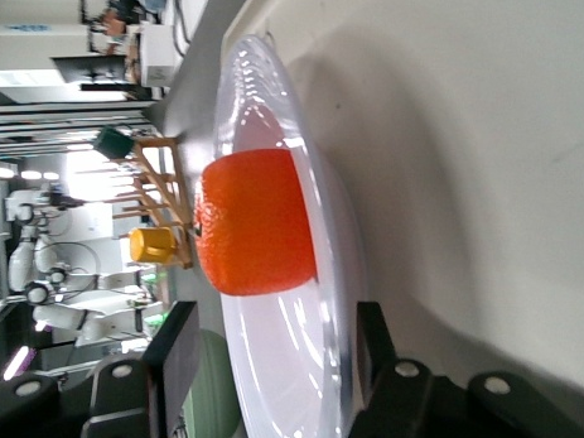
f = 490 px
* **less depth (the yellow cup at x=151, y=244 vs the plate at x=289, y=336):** the plate
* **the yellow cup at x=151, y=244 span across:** 8.8 centimetres
